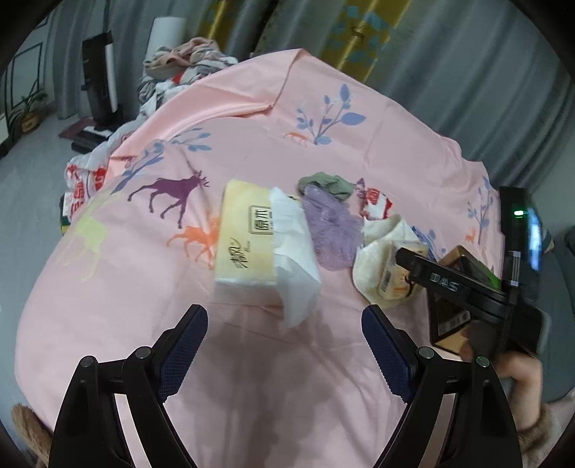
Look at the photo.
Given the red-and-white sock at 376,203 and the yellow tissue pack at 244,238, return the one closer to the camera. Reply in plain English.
From the camera's viewpoint, the closer of the red-and-white sock at 376,203 and the yellow tissue pack at 244,238 is the yellow tissue pack.
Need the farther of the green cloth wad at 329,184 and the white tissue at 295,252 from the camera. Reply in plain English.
For the green cloth wad at 329,184 versus the white tissue at 295,252, the deeper object is the green cloth wad.
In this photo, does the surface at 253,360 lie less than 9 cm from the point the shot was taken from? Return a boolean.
False
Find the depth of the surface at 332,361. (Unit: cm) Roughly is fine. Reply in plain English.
The surface at 332,361 lies at roughly 20 cm from the camera.
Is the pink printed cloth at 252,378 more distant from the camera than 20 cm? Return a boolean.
False
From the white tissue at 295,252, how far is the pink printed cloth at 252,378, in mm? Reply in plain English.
From the white tissue at 295,252 to the pink printed cloth at 252,378 it is 116 mm.
